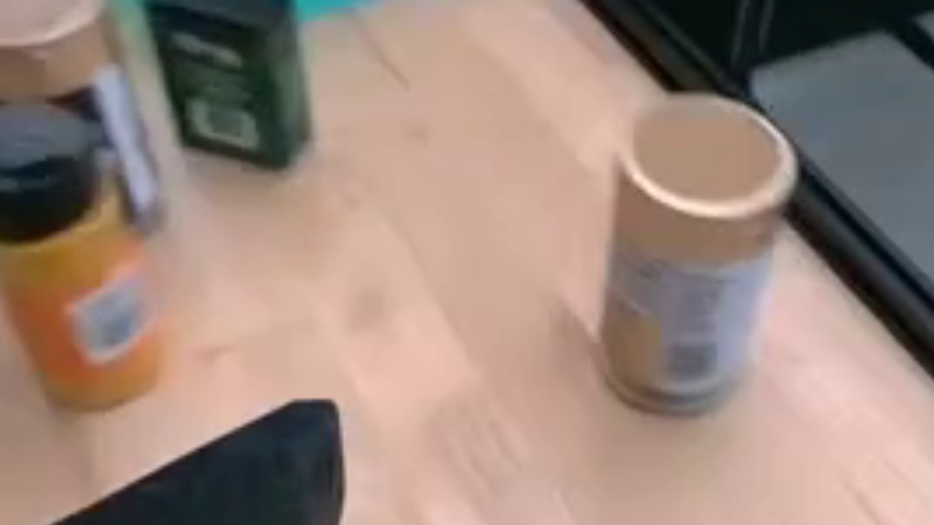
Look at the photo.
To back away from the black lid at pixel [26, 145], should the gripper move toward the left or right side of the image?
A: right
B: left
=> A
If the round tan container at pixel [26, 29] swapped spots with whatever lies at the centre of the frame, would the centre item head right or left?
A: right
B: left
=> B
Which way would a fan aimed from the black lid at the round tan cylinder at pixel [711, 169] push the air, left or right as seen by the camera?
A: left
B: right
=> B
